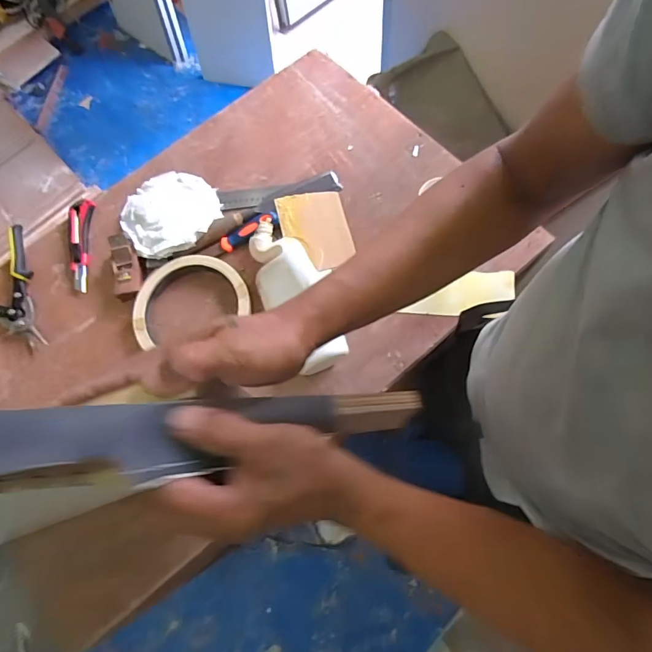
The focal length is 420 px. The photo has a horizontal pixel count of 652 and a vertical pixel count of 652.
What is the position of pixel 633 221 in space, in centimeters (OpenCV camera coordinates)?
(16.5, -5.6, 22.4)

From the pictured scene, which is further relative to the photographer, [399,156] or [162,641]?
[162,641]

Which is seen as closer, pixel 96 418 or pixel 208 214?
pixel 96 418

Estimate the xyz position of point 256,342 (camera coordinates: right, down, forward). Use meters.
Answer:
(-0.045, 0.011, 0.273)

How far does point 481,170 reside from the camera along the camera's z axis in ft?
1.104

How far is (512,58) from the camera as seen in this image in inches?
43.16

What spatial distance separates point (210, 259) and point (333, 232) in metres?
0.207

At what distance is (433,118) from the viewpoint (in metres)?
1.233

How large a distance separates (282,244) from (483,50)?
88.8cm

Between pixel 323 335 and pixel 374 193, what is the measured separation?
49.1 centimetres

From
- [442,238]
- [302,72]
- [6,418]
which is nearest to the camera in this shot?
[6,418]

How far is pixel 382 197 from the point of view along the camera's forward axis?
727 mm

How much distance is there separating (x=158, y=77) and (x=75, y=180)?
0.632m

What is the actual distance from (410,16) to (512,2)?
338 millimetres

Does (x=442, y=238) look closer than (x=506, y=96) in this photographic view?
Yes

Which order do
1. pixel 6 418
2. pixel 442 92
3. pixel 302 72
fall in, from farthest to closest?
1. pixel 442 92
2. pixel 302 72
3. pixel 6 418

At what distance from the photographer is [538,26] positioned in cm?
102.1

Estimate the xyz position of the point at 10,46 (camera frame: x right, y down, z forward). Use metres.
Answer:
(-1.460, -1.295, 1.928)

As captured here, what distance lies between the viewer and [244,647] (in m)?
1.204

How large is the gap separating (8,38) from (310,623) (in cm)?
269.0

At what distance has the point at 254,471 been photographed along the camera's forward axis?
0.254m

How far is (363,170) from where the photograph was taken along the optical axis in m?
0.748

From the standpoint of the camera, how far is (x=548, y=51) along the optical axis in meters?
1.076
